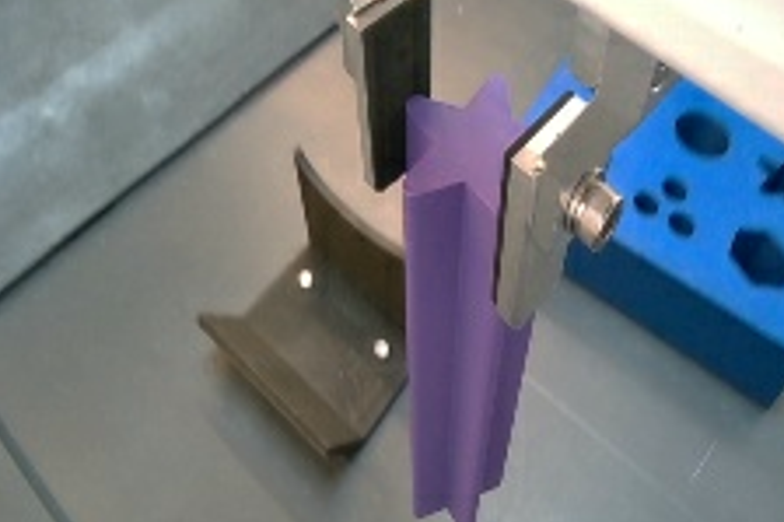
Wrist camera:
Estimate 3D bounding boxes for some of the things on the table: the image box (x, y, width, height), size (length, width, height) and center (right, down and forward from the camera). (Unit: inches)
1. black plastic bracket: [200, 151, 206, 304], [4.6, 4.2, 2.1], [-1.9, 1.8, 14.6] in

